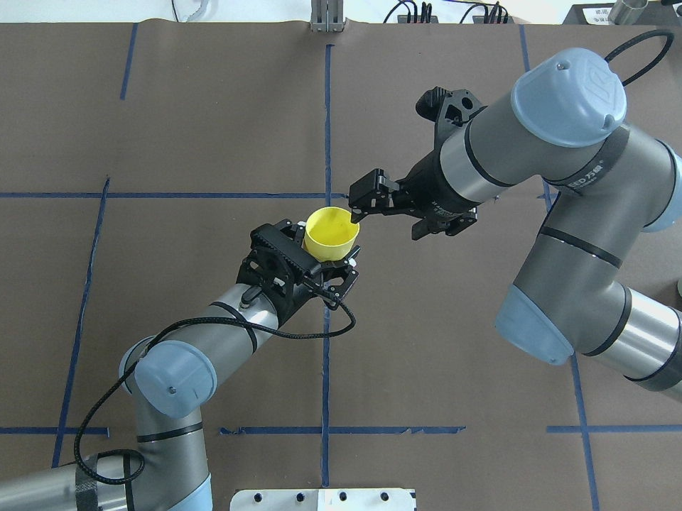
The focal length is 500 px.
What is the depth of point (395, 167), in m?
0.92
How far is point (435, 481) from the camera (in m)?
0.73
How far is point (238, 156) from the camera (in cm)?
92.8
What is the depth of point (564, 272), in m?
0.44
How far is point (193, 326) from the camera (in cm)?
52.2
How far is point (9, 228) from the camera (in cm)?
86.4
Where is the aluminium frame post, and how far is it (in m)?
(327, 15), 0.992 m
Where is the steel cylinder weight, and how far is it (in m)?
(623, 12), 1.076 m
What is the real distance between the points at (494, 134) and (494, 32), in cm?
73.7
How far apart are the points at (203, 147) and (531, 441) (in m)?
0.75
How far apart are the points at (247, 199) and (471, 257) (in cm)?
40.9
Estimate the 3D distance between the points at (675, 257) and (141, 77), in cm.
104.2
